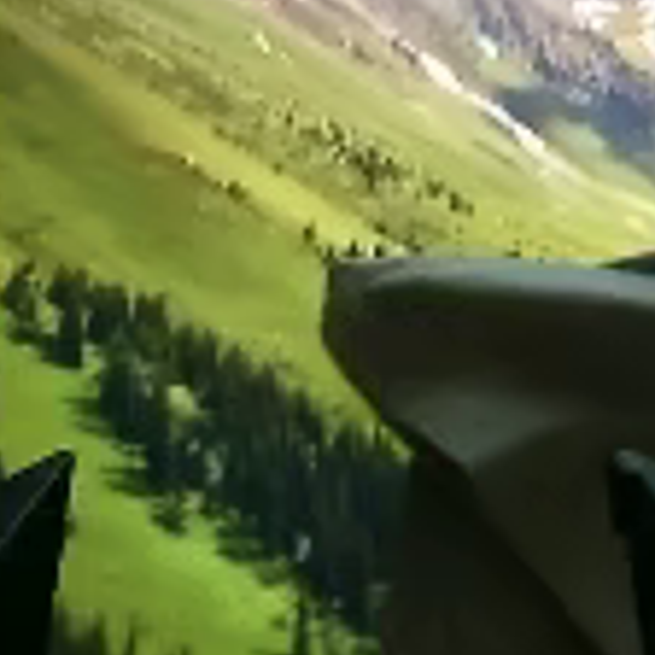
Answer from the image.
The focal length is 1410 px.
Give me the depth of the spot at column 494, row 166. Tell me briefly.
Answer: 54.9 cm, roughly.
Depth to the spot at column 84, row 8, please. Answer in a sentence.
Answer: The depth is 57.2 cm.
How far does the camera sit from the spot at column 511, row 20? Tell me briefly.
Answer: About 56.5 cm.
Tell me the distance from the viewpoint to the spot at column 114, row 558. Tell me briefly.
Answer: Approximately 50.3 cm.
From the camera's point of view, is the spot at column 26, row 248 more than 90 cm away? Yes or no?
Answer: no
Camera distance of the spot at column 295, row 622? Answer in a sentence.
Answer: The spot at column 295, row 622 sits about 50.3 cm away.
